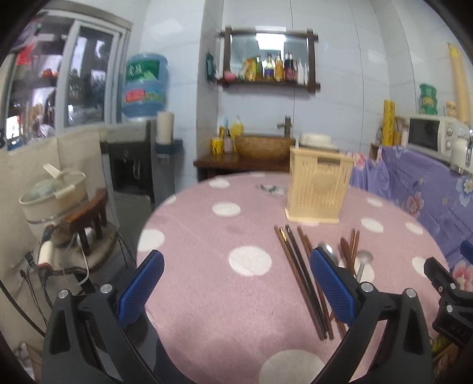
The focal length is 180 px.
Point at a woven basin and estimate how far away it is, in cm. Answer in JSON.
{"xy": [271, 148], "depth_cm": 94.4}
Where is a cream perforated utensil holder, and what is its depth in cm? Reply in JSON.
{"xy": [321, 175], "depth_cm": 34.4}
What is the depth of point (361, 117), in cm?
109.5
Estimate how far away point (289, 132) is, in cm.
120.9
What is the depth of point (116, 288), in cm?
6.2
